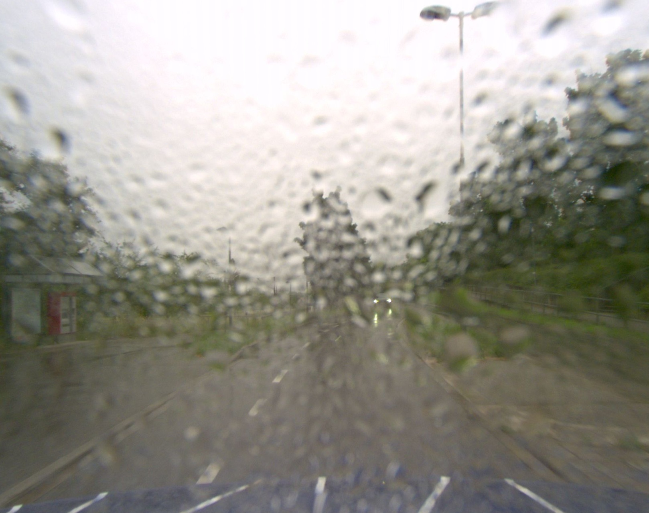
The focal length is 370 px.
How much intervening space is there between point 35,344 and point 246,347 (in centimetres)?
806

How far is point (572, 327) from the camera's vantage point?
12.3 metres

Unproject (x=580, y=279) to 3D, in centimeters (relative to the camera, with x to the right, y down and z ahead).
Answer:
(1269, 121, 1819)

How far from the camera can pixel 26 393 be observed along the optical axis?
6.00 metres

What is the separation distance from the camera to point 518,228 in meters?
28.4

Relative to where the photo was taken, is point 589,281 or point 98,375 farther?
point 589,281

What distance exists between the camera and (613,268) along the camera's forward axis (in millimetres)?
17692

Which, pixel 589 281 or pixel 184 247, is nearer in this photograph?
pixel 589 281

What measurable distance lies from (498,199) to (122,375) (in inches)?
1157

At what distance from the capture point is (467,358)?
777 cm

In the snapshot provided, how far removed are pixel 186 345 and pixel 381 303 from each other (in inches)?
1126

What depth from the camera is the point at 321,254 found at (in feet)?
100

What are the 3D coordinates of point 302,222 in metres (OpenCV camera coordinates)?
(-1.97, -2.81, 32.31)

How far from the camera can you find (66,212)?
13462mm

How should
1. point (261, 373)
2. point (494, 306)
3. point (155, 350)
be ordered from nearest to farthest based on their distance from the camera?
point (261, 373)
point (155, 350)
point (494, 306)

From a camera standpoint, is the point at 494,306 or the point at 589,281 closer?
the point at 589,281

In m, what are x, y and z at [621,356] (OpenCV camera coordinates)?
(8.25, 2.80, 9.95)

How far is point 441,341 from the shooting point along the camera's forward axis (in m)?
8.56

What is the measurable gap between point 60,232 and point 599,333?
18220 millimetres

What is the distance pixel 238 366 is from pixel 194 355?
2344 millimetres

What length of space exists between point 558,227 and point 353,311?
19264 millimetres

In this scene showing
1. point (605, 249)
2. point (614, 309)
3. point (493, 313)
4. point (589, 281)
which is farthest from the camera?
point (605, 249)

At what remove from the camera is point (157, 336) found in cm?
1693
